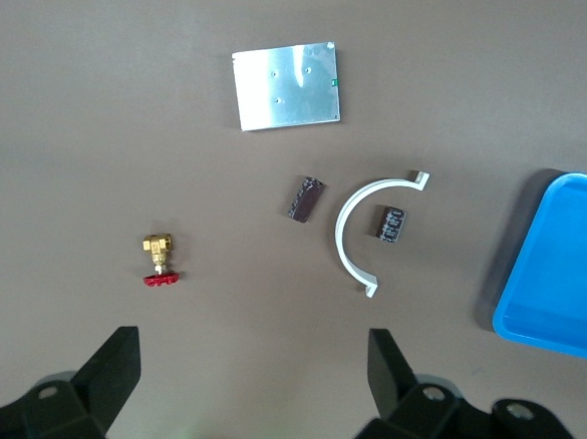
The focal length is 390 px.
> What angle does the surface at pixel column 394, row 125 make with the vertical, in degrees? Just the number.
90
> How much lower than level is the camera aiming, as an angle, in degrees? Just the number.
74
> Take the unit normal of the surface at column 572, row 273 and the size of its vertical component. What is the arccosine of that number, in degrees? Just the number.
0
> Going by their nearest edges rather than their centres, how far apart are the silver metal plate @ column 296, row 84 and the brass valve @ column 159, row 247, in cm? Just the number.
19.9
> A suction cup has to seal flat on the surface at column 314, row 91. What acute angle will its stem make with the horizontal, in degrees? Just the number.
89
